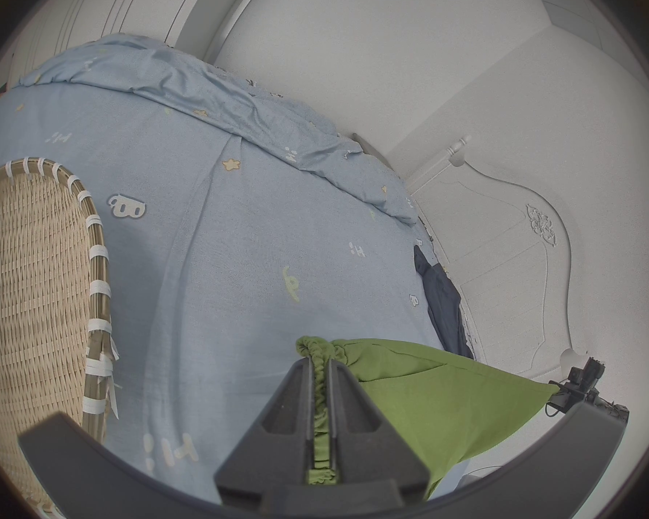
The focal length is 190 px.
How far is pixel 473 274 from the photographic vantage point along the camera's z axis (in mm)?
793

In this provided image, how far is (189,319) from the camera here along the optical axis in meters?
0.153

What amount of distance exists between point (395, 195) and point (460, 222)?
1.673 feet

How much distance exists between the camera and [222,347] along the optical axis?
0.527 feet

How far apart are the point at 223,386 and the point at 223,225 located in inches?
7.51

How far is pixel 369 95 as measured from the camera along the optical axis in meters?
1.102

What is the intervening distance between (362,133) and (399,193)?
96.5 centimetres

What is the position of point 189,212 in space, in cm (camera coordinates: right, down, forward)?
(-17.0, -6.1, 20.3)

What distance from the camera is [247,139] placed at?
0.359 m

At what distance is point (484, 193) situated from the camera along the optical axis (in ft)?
2.623

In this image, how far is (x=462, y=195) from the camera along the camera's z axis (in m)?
0.901

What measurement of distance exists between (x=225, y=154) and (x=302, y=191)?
173mm

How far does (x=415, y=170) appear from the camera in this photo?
4.150 feet

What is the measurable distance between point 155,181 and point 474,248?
1.170 m

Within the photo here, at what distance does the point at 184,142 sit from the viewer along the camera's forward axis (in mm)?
246

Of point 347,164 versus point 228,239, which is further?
point 347,164

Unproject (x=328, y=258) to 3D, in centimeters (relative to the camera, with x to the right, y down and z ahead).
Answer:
(0.7, -0.2, 33.7)

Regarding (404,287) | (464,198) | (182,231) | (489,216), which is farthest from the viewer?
(464,198)

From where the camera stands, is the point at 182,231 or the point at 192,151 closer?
the point at 182,231

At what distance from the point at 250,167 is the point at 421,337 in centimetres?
54.0

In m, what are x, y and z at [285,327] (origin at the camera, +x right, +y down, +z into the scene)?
(-0.048, 0.082, 0.218)

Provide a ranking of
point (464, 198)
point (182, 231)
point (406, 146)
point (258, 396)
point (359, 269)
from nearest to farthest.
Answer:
1. point (258, 396)
2. point (182, 231)
3. point (359, 269)
4. point (464, 198)
5. point (406, 146)

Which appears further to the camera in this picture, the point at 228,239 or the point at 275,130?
the point at 275,130
